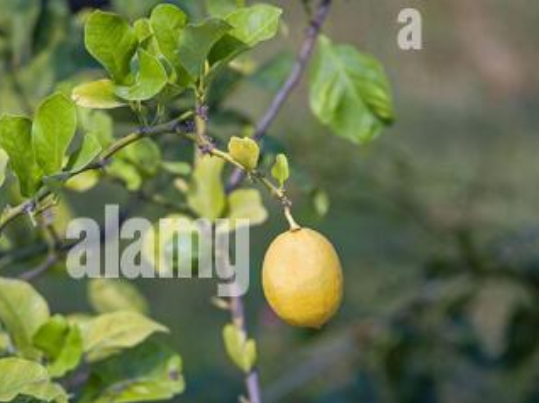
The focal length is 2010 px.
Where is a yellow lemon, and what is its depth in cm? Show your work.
Pixel: (302, 278)
Opposite edges: (294, 229), (311, 325)
Apparent span = sqrt((311 - 294)^2 + (325 - 229)^2) = 97 px
Actual span ≈ 7.8 cm
Depth = focal length * actual span / apparent span = 2010 * 7.8 / 97 = 161.6 cm
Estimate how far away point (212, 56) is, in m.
1.649
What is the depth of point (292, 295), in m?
1.605
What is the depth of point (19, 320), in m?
1.897
